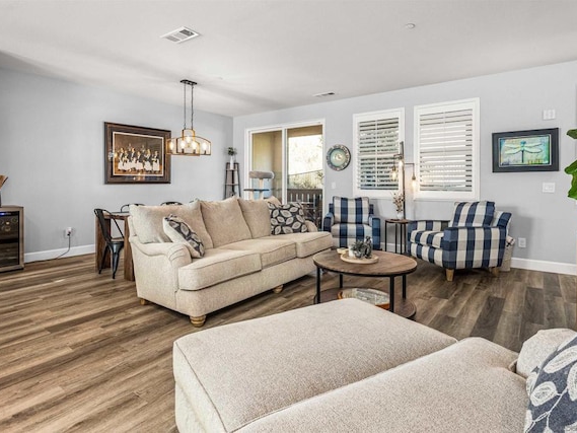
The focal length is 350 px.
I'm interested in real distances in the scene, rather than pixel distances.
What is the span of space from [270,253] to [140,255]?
46.5 inches

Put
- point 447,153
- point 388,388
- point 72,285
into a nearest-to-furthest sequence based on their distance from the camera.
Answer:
point 388,388 < point 72,285 < point 447,153

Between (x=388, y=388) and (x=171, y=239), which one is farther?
(x=171, y=239)

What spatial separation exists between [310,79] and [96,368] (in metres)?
4.31

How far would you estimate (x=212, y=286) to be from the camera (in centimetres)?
282

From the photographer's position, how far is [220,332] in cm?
141

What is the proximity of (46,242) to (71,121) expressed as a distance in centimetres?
179

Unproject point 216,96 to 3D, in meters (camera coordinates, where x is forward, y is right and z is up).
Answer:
(5.88, -1.20, 1.99)

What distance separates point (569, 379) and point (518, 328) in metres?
2.42

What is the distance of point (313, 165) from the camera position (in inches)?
265

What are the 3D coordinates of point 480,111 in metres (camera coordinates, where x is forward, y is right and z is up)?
(4.95, 2.62, 1.44)

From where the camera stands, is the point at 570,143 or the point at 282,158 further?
the point at 282,158

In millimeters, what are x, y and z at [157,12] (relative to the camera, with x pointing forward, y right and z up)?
(3033, -1132, 1760)

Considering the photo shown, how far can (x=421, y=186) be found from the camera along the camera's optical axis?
5475 mm

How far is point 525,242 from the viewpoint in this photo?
4.70m

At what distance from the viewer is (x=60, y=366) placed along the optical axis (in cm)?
206

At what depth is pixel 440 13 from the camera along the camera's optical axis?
3134mm

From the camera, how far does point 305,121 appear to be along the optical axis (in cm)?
663

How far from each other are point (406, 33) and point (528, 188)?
2.65 m

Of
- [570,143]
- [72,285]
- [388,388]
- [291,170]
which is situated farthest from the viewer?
[291,170]

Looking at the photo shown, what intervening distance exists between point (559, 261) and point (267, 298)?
3.74m

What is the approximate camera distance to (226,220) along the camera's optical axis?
12.7ft
